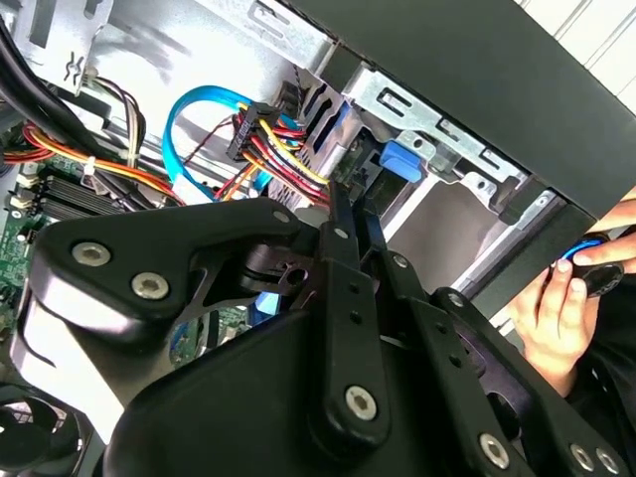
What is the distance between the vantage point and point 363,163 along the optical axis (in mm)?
159

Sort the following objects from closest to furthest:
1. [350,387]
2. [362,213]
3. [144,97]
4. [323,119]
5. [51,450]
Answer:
1. [350,387]
2. [362,213]
3. [323,119]
4. [144,97]
5. [51,450]

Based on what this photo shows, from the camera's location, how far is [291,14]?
112 millimetres

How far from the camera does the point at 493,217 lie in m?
0.19

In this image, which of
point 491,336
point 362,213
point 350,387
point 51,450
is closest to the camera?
point 350,387

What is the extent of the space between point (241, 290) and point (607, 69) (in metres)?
0.34

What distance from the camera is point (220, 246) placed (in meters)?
0.09

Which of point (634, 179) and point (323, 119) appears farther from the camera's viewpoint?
point (323, 119)

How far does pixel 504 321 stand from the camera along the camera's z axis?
0.46m

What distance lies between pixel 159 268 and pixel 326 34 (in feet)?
0.28

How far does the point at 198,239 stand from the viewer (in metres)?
0.09

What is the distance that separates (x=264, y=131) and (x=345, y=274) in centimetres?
9.7

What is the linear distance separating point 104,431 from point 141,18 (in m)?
0.26

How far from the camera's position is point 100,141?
0.932 feet

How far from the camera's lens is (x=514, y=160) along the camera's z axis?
0.471 ft

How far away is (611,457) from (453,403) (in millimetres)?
41

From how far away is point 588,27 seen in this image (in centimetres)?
28.5

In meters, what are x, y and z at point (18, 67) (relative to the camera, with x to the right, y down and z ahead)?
(-0.118, -0.067, 0.154)

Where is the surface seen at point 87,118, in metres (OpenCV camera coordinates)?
(-0.160, -0.082, 0.271)

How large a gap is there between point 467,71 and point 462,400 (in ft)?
0.33

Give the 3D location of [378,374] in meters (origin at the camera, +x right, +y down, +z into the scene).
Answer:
(0.011, 0.025, 0.072)

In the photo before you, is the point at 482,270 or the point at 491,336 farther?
the point at 482,270

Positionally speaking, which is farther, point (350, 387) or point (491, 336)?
point (491, 336)
